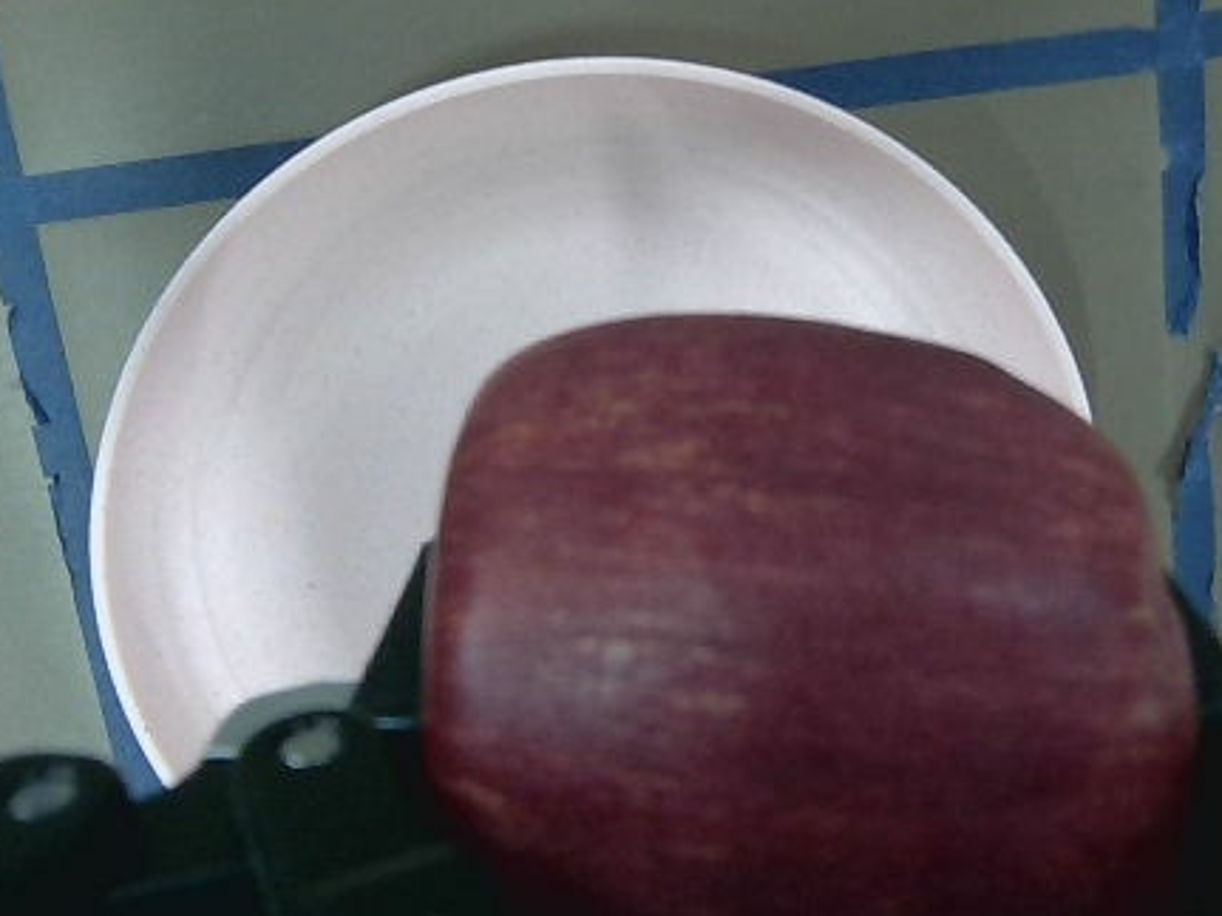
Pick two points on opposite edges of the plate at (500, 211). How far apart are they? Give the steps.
Physical size ≈ 17.3 cm
Edges: (91, 519), (940, 175)
Apparent size = √((940 - 91)² + (519 - 175)²) = 916 px
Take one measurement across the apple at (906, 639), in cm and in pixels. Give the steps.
Physical size ≈ 6.6 cm
Edges: (426, 639), (1183, 639)
Apparent size = 1183 - 426 = 757 px
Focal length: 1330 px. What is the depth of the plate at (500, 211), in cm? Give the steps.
Depth = focal length × physical size / apparent size = 1330 × 17.3 / 916 = 25.1 cm
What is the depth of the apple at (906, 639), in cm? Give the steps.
Depth = focal length × physical size / apparent size = 1330 × 6.6 / 757 = 11.6 cm
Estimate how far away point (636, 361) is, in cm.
12.6
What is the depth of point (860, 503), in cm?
11.4
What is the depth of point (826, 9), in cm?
26.9
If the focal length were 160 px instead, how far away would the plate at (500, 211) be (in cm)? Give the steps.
Depth = focal length × physical size / apparent size = 160 × 17.3 / 916 = 3.0 cm
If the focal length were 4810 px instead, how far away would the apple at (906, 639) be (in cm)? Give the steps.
Depth = focal length × physical size / apparent size = 4810 × 6.6 / 757 = 41.9 cm
